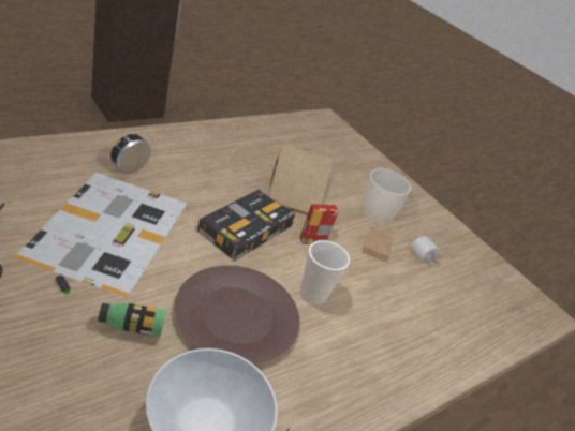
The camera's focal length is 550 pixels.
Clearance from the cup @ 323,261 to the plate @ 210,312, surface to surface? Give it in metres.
0.027 m
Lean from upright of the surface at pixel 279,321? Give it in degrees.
73 deg
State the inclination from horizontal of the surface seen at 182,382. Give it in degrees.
41 deg
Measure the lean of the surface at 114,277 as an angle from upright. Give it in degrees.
90 deg
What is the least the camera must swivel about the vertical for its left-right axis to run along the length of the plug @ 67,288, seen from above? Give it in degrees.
52 deg
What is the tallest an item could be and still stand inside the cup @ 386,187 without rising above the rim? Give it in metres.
0.091 m
